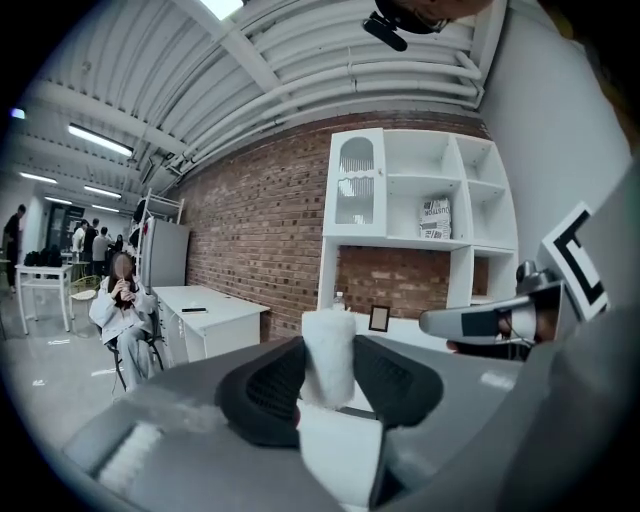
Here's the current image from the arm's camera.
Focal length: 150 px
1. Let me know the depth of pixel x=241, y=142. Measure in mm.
1418
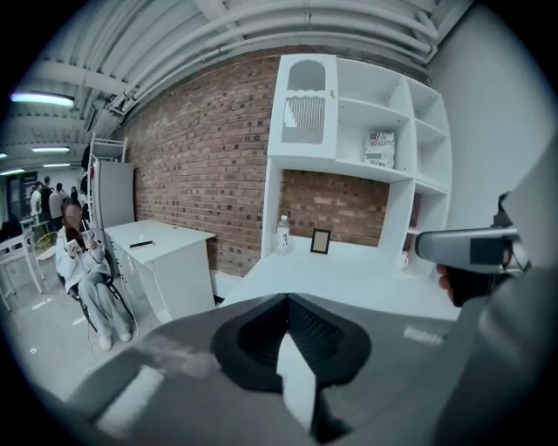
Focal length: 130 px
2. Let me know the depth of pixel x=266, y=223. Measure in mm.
616
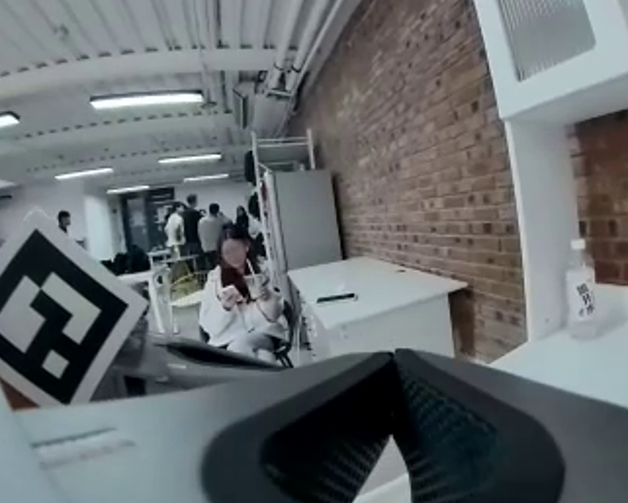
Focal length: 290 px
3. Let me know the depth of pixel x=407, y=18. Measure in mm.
1080
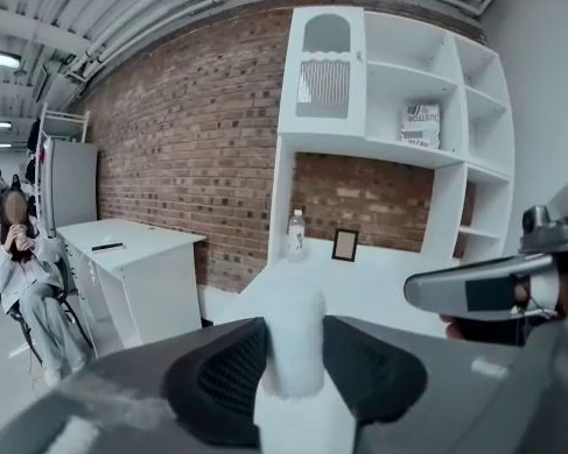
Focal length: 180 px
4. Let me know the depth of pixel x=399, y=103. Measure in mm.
611
